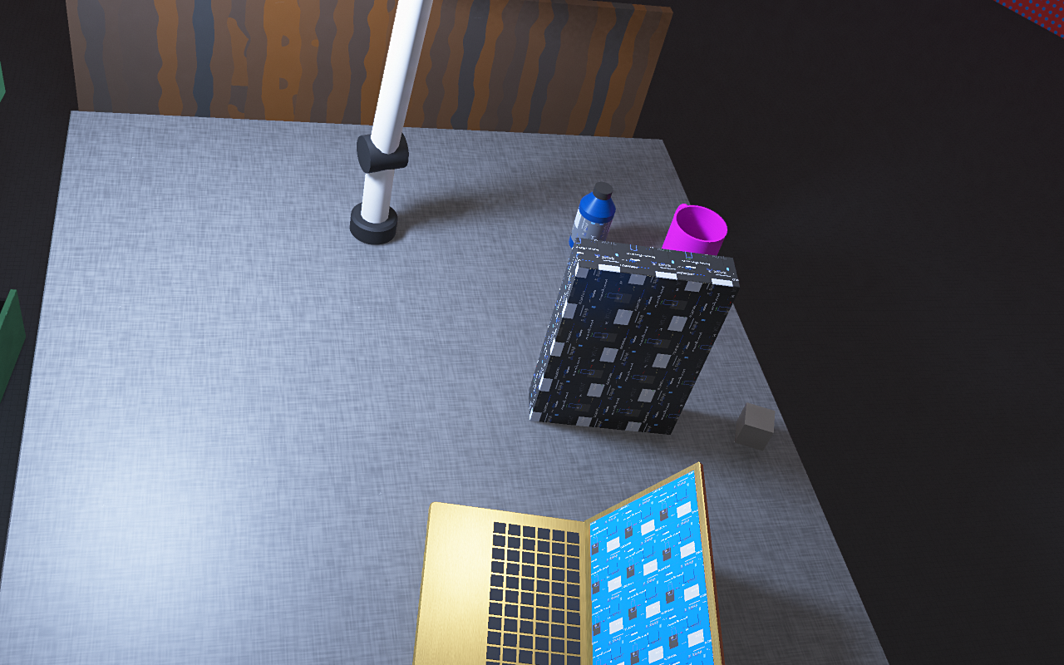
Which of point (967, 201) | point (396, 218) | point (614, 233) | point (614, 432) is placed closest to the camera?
point (614, 432)

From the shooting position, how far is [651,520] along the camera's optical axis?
130.7 cm

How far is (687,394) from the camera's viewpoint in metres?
1.479

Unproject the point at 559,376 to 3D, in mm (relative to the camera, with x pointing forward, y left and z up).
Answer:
(1443, -37, -59)

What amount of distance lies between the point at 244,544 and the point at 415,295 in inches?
19.33

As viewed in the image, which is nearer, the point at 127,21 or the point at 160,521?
the point at 160,521

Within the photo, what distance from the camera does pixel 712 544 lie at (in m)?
1.428

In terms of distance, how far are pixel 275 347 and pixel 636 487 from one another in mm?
536

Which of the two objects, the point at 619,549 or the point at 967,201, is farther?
the point at 967,201

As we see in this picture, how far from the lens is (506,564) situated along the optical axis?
1.329m

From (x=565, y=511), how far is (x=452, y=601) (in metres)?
0.212

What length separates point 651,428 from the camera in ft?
5.022

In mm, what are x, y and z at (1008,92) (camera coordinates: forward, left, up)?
(3931, -1736, 873)

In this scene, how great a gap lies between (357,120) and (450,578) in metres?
1.070

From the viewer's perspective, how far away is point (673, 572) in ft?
4.054

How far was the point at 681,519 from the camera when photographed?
1.271 m

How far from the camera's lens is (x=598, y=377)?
1447 millimetres
